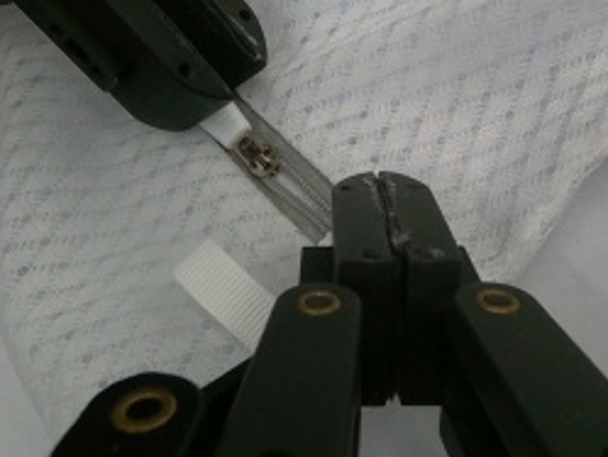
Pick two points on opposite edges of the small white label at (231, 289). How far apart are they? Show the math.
Real size ≈ 1.0 cm
Edges: (209, 314), (247, 273)
Size in pixels = sqrt((247 - 209)^2 + (314 - 273)^2) = 56 px
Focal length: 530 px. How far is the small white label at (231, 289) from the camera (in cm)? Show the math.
Depth = focal length * real size / size in pixels = 530 * 1.0 / 56 = 9.5 cm
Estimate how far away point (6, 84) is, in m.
0.146
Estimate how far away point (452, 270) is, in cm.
7.2
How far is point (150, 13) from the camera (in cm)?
10.6
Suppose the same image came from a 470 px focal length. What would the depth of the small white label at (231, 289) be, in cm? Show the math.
Depth = focal length * real size / size in pixels = 470 * 1.0 / 56 = 8.4 cm
